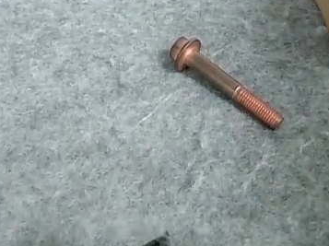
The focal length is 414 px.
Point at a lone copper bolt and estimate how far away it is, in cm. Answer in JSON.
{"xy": [223, 82], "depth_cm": 23.3}
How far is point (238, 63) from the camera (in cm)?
25.0
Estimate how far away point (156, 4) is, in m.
0.277
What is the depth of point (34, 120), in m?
0.227
